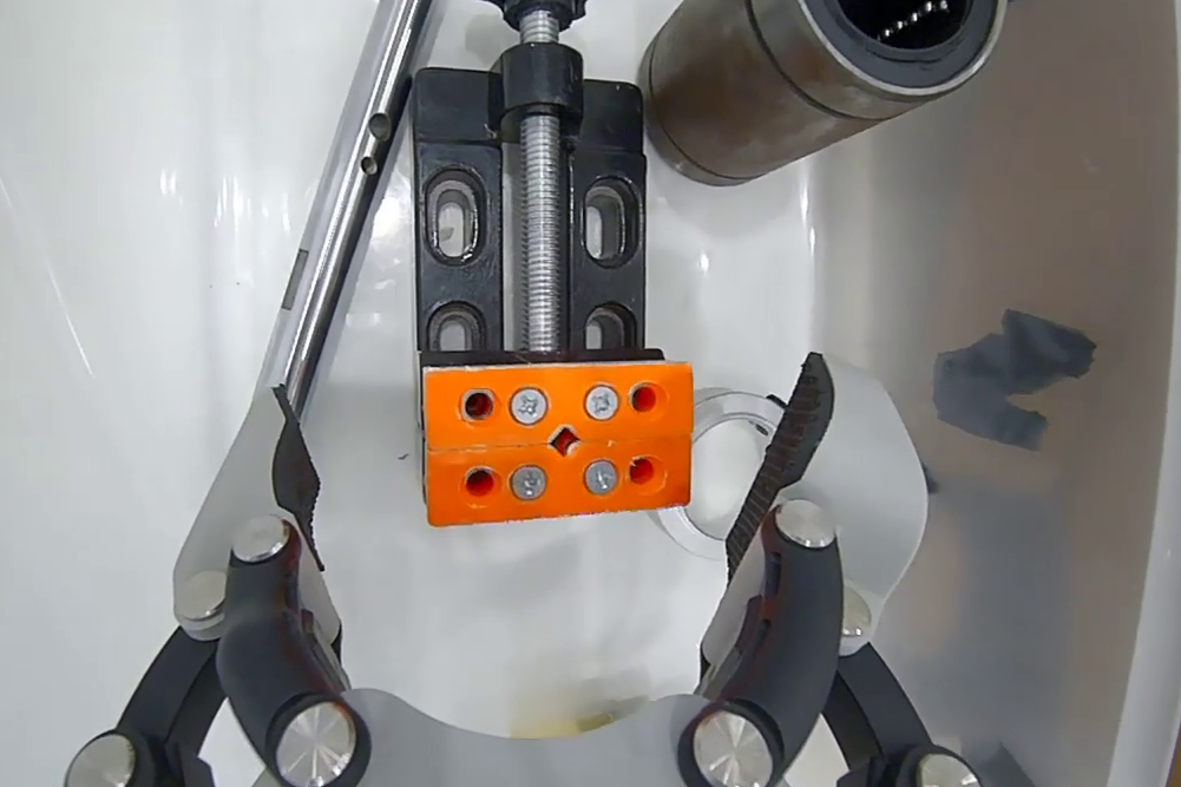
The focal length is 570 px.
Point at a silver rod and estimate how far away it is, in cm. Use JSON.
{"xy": [405, 14], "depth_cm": 14.8}
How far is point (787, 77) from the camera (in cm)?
10.7
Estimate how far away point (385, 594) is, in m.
0.163
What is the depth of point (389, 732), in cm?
6.3
